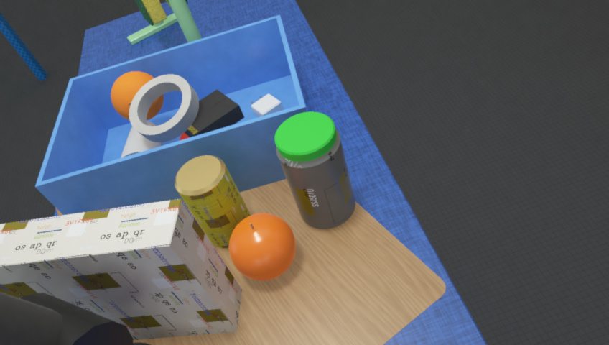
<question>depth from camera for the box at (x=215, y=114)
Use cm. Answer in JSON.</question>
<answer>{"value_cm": 70.2}</answer>
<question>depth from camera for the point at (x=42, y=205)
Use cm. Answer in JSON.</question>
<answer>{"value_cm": 185.7}</answer>
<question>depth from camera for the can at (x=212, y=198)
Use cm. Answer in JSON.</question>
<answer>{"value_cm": 56.7}</answer>
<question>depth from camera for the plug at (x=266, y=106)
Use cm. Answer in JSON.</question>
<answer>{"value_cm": 79.9}</answer>
